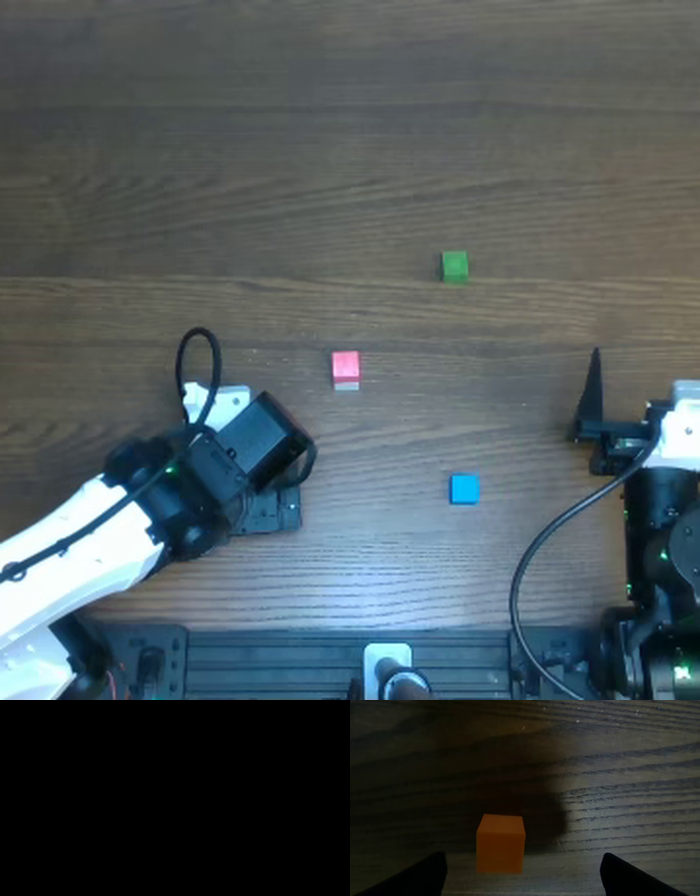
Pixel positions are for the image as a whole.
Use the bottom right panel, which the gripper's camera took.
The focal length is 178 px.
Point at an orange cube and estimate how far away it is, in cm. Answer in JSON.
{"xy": [500, 842], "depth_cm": 9.4}
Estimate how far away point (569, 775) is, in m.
0.114
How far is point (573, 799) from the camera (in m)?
0.118
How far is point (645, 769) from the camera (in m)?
0.116
